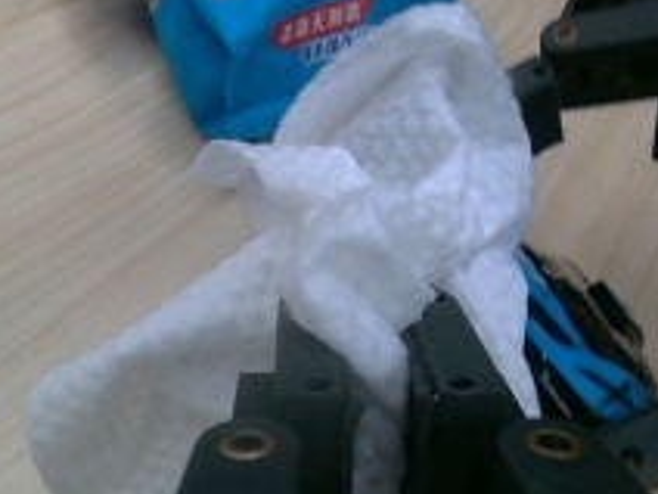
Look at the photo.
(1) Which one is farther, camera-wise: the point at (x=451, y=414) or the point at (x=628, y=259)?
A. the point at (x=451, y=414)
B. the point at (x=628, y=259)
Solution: B
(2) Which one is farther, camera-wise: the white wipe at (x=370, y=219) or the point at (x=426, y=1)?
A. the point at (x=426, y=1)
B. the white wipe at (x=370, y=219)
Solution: A
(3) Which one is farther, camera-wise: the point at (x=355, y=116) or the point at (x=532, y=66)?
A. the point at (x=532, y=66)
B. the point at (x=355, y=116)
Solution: A
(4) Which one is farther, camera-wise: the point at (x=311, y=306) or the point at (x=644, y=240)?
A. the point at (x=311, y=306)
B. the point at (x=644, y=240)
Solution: B
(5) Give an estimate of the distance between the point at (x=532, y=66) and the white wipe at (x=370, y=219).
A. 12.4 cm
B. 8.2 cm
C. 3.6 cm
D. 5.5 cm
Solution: B
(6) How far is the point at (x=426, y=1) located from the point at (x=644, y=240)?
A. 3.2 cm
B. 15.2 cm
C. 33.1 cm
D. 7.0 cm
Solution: B
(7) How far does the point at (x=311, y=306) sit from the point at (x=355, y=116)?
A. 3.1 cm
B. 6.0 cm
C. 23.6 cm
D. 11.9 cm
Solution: A
